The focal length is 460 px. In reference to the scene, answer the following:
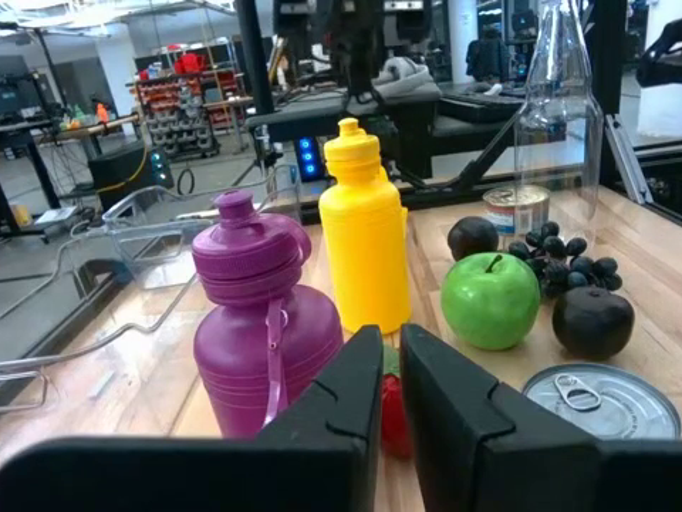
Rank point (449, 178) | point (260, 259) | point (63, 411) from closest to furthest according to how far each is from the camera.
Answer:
point (260, 259)
point (63, 411)
point (449, 178)

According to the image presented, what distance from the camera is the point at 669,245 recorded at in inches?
20.02

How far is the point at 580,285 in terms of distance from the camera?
0.41 m

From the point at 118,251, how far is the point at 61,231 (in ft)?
14.62

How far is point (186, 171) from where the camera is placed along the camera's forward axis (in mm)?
4945

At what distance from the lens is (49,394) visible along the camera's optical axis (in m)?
0.43

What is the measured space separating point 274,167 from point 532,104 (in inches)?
33.64

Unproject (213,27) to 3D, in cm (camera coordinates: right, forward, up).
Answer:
(-130.9, 475.0, 234.8)

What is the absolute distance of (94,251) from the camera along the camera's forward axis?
2.174 ft

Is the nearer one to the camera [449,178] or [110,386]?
[110,386]

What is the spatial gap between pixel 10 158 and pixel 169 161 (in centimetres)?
154.3

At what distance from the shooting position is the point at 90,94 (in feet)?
15.65

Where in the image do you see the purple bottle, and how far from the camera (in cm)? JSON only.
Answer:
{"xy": [263, 320], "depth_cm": 20.0}

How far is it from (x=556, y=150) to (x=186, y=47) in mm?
5116

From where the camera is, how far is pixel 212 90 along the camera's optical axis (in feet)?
16.06

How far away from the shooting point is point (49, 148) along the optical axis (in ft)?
16.23

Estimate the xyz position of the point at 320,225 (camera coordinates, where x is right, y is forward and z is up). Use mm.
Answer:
(-34, 756, 50)

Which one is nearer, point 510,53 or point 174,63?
point 510,53
